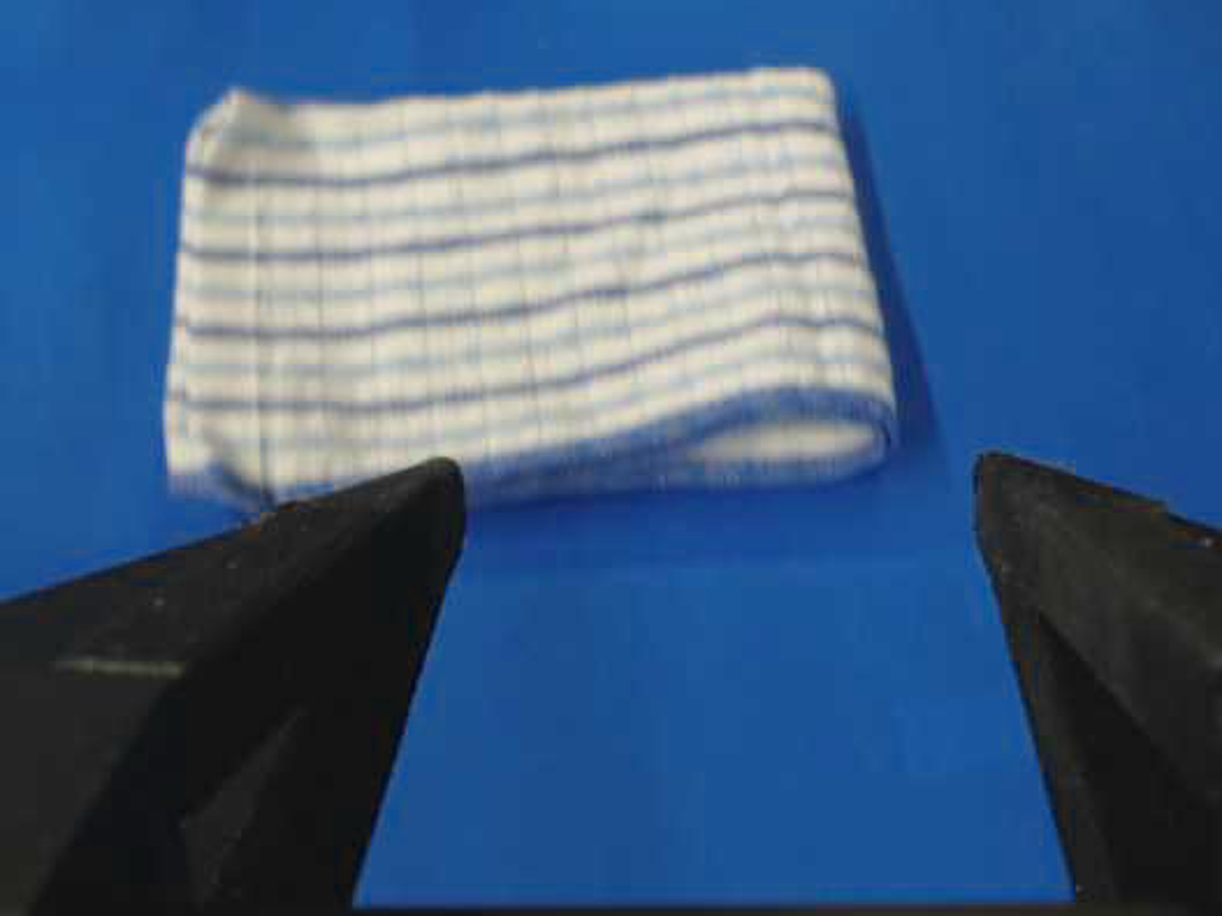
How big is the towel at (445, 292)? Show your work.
True size ≈ 17.9 cm
Edges: (175, 304), (874, 275)
Size in the image = √((874 - 175)² + (304 - 275)²) = 700 px
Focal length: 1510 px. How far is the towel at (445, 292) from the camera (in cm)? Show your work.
Distance = focal length · true size / size in the image = 1510 · 17.9 / 700 = 38.6 cm
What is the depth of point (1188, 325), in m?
0.404
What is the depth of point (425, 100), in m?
0.425
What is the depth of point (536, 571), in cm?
35.1
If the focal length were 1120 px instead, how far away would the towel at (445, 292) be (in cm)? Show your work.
Distance = focal length · true size / size in the image = 1120 · 17.9 / 700 = 28.6 cm
